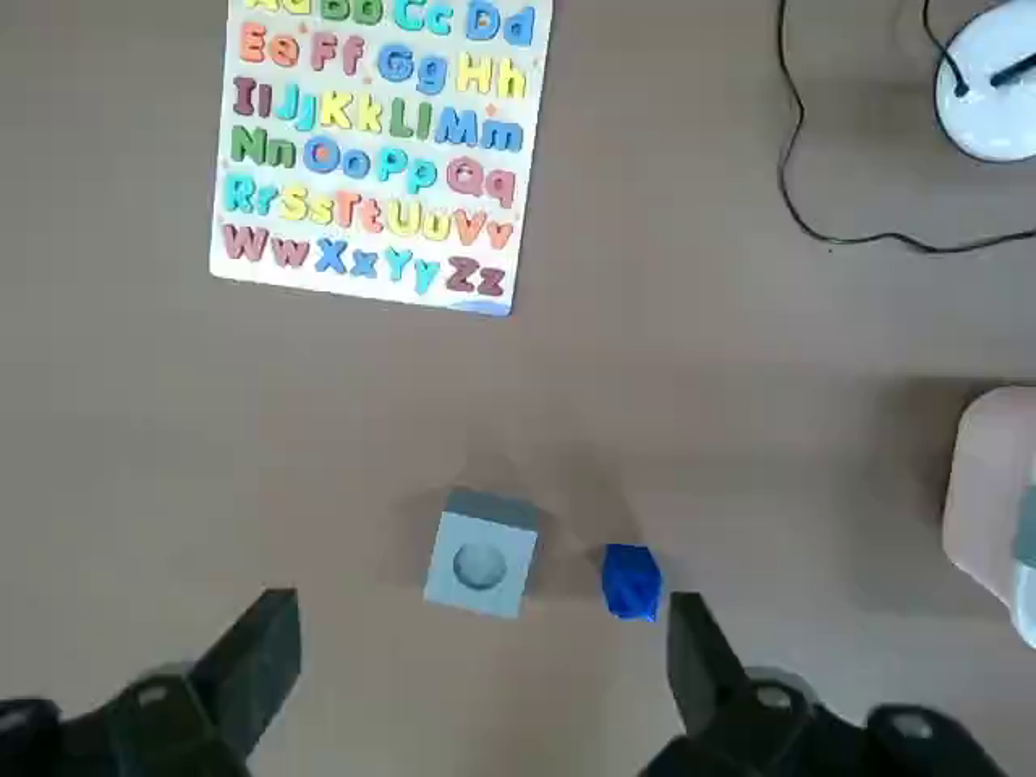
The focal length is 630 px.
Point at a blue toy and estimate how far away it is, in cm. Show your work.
Position in the image: (630, 580)
Opposite edges: (602, 582), (662, 582)
Size in pixels = 662 - 602 = 60 px
True size ≈ 5.7 cm
Depth = focal length * true size / size in pixels = 630 * 5.7 / 60 = 59.9 cm
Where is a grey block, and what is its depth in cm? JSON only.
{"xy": [481, 560], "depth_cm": 59.6}
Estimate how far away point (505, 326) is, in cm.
62.5
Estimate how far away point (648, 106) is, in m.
0.592
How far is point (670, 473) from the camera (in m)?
0.647
